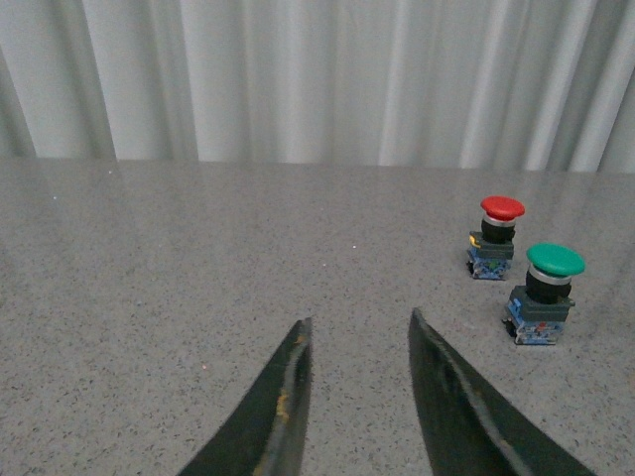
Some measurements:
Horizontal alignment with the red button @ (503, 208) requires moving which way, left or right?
Right
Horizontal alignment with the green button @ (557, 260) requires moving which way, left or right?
Right
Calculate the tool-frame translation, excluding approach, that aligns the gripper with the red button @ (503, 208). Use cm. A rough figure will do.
16 centimetres right, 8 centimetres down
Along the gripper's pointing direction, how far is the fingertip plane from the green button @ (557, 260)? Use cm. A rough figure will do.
About 15 centimetres
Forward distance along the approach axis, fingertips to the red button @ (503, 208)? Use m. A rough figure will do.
About 0.24 metres
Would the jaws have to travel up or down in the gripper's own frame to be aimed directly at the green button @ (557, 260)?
Down
